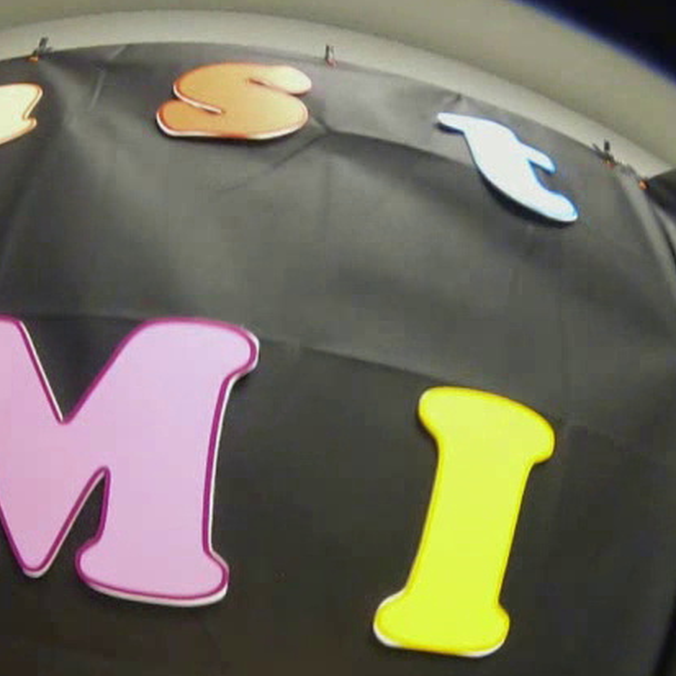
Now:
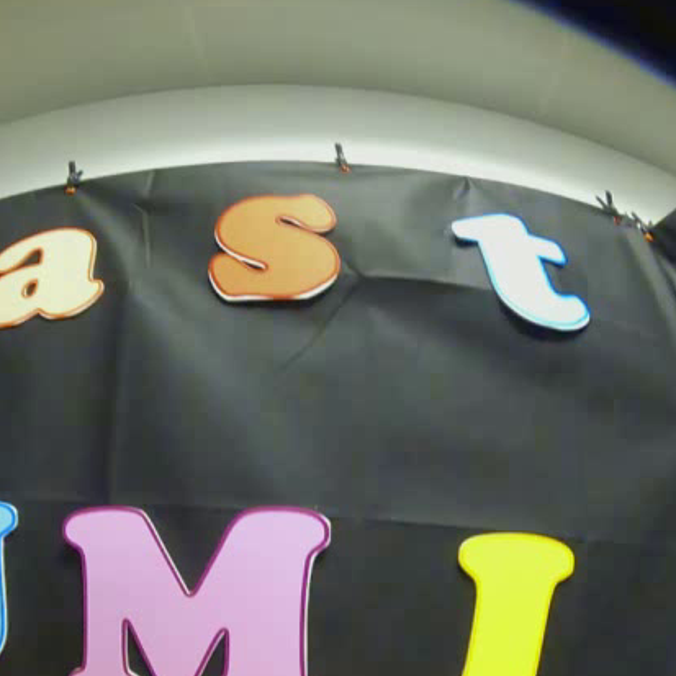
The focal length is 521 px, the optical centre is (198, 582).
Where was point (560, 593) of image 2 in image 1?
[536, 478]
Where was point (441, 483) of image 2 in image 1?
[401, 326]
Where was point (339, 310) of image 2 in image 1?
[298, 154]
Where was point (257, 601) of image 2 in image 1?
[152, 432]
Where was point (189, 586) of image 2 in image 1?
[64, 410]
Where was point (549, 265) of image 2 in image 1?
[538, 169]
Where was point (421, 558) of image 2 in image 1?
[371, 406]
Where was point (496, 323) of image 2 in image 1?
[477, 194]
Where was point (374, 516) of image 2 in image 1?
[315, 346]
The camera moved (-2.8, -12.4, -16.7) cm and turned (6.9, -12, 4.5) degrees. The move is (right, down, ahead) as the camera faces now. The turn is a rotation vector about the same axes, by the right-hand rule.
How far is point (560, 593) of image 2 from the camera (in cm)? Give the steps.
Same point in image 1: (536, 478)
Lens distortion: too large to triangulate
Depth by eye ≈ 56.6 cm
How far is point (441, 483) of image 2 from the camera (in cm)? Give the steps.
Same point in image 1: (401, 326)
Lens distortion: too large to triangulate
Depth by eye ≈ 60.0 cm
